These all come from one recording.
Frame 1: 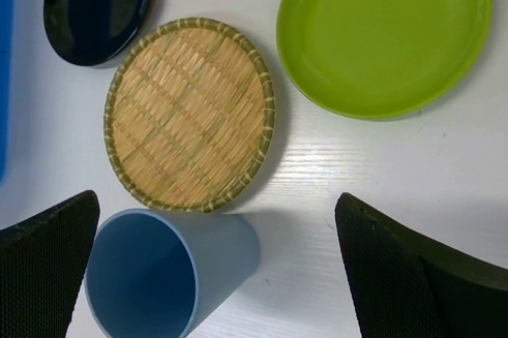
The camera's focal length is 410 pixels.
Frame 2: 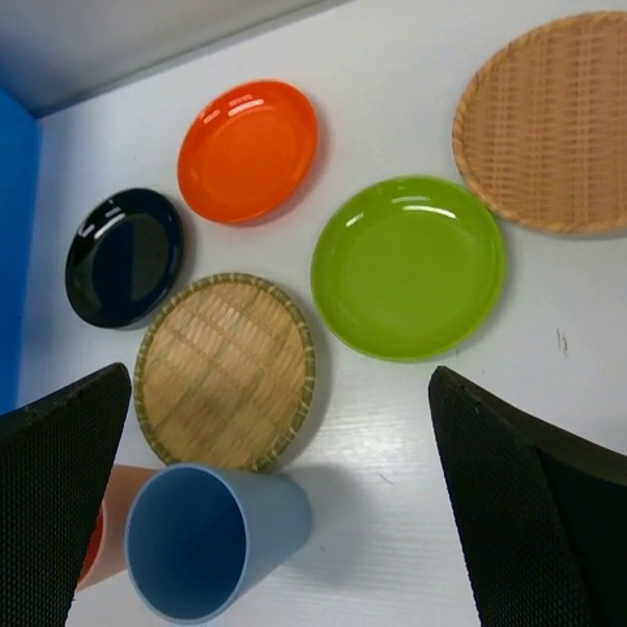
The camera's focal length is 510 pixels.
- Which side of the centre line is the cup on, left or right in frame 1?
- Left.
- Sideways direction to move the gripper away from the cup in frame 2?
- Right.
